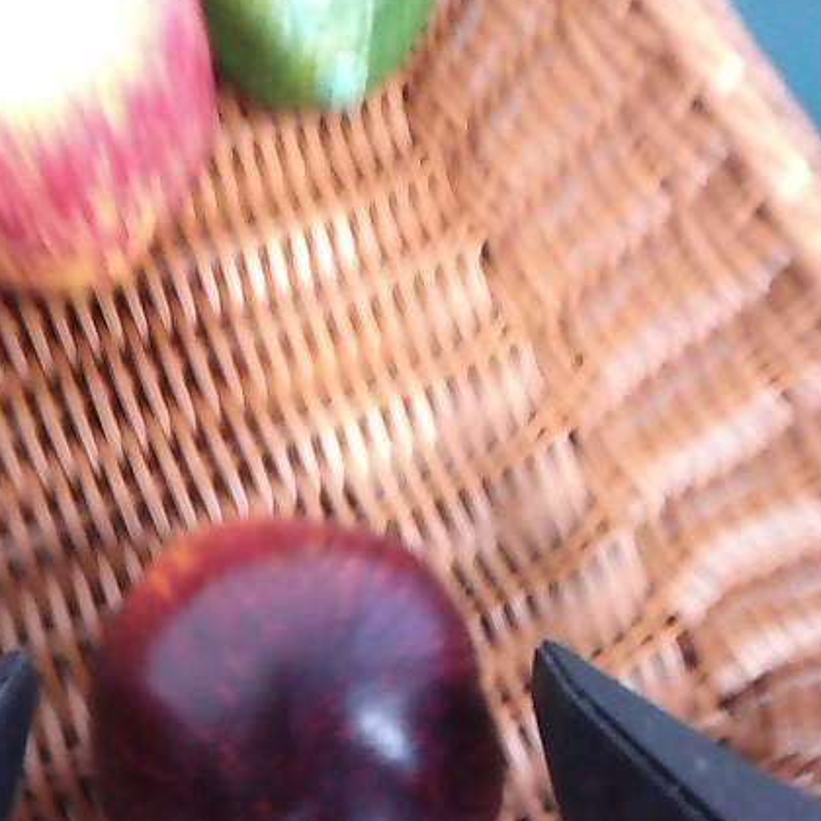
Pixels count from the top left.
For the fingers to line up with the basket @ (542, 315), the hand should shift 0.052 meters to the right.
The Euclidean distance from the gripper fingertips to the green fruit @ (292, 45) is 0.112 meters.
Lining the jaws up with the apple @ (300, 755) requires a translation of 0.001 meters to the right and 0.003 meters down.
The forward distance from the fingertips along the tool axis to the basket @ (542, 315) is 0.078 meters.
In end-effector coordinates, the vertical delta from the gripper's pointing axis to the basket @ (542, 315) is 0.034 meters up.
